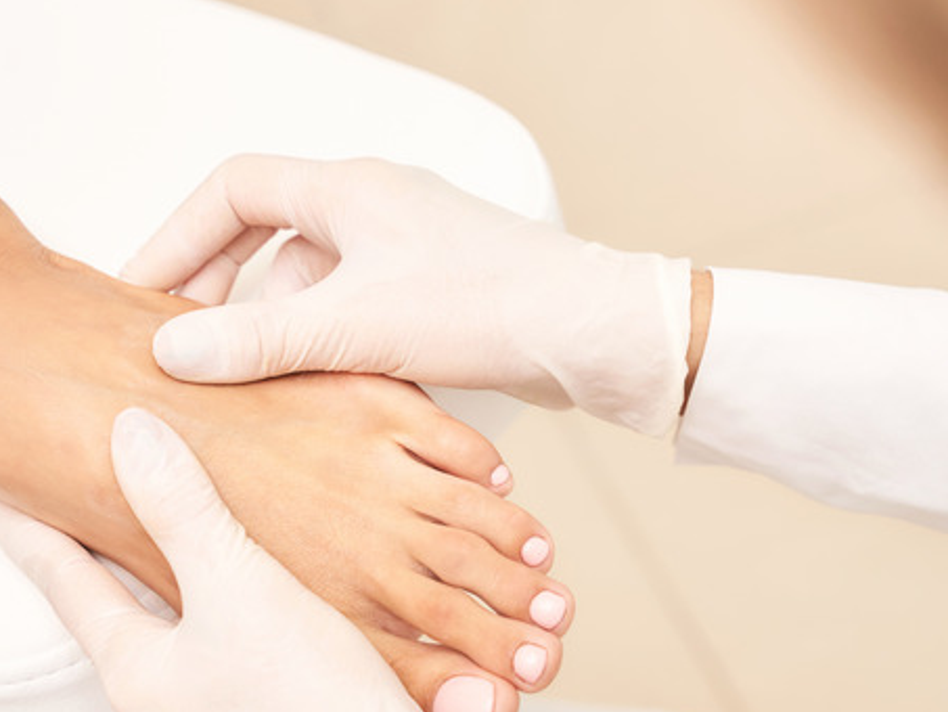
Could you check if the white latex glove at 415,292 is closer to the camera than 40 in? yep
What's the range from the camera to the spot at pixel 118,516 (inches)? 21.3 in
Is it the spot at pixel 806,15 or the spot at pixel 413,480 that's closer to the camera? the spot at pixel 806,15
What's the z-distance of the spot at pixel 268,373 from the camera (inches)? 22.2 in
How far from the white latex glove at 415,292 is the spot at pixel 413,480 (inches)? 2.0 in
